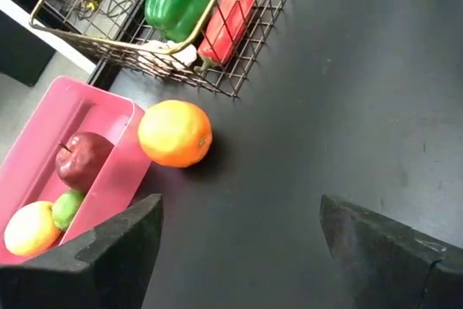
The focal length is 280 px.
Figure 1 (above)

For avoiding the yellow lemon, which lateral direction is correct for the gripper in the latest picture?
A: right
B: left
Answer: A
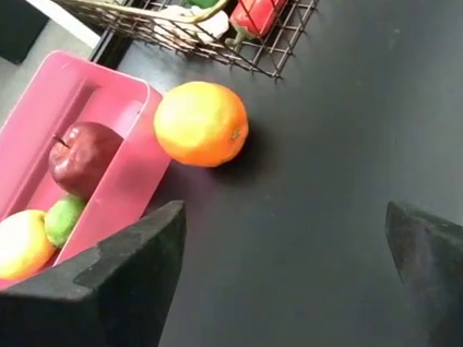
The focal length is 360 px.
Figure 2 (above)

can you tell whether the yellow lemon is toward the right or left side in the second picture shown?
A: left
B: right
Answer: A
